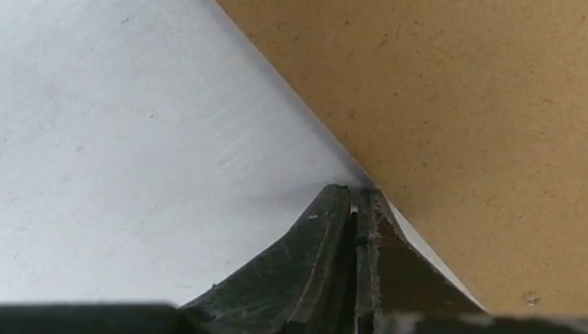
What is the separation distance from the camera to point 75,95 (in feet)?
0.44

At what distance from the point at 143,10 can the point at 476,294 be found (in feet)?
0.35

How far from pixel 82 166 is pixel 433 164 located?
7.8 centimetres

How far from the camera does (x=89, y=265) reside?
16.1 centimetres

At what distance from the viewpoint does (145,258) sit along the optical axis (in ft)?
0.52

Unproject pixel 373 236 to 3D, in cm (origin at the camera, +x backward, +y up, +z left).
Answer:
(-10.8, -1.2, -1.4)

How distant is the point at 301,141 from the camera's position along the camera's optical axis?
14.0 cm

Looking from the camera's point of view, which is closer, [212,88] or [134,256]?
[212,88]

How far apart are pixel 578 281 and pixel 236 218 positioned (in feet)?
0.29

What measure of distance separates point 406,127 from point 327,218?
3.0 centimetres

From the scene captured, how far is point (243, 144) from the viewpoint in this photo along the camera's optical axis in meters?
0.14

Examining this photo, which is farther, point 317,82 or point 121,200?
point 121,200

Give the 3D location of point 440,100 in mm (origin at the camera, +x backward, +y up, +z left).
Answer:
(-129, 14, -31)

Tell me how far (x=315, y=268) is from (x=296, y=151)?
5.1 cm

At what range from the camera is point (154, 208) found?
0.15 metres

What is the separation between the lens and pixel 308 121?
5.39 inches

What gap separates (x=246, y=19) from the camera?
0.12 metres

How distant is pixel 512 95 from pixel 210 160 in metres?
0.07

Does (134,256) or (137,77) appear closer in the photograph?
(137,77)

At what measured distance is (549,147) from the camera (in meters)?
0.13

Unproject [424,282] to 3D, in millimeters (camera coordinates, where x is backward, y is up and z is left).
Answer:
(-86, -16, -18)
